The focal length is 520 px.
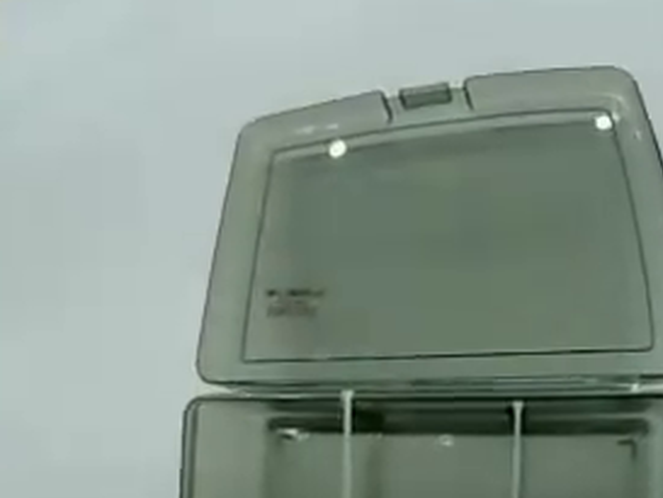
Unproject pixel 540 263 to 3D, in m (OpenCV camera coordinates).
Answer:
(0.067, 0.003, 0.156)

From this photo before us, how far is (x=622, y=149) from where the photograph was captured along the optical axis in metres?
0.158

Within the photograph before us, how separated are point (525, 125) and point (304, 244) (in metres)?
0.094

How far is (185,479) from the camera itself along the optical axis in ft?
0.506

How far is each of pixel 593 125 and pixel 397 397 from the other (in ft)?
0.397

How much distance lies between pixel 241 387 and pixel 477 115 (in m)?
0.133

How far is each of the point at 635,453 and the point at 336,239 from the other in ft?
0.427

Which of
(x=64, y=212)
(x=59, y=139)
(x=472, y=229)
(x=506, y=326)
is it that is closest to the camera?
(x=506, y=326)

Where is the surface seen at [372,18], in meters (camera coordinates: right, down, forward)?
(0.022, -0.129, 0.263)

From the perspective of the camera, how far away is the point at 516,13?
229 millimetres

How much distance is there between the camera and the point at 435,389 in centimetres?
14.7

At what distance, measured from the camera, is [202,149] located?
0.274 meters

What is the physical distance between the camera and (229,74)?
29.1cm

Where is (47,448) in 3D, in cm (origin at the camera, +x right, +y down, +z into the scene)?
(-16.7, 10.7, 24.9)

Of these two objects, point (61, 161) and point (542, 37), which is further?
point (61, 161)

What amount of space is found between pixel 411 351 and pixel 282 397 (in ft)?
0.150

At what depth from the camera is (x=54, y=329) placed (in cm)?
27.8

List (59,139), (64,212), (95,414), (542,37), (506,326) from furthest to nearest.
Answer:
(59,139)
(64,212)
(95,414)
(542,37)
(506,326)

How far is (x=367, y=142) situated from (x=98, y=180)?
0.195 m

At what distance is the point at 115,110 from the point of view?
0.332 meters

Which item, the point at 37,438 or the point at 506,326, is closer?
the point at 506,326

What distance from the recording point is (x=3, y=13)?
617mm

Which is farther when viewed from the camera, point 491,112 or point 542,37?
point 542,37
